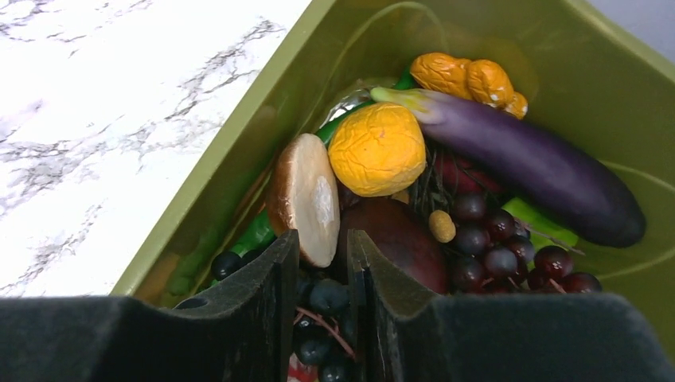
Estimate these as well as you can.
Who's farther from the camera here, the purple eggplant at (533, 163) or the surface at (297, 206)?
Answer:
The purple eggplant at (533, 163)
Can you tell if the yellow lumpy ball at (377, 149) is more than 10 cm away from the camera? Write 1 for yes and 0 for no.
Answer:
1
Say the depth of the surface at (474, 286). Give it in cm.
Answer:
Around 20.7 cm
